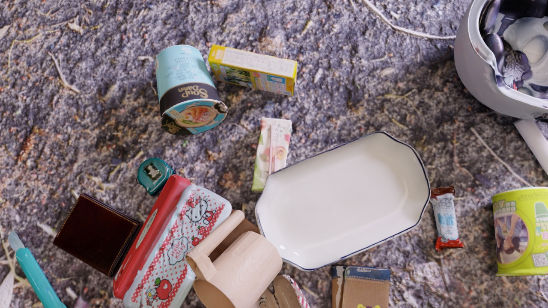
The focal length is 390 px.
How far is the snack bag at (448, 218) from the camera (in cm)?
62.2
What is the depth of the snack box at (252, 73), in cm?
64.9
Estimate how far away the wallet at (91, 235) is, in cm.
63.7
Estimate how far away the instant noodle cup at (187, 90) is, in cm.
64.5
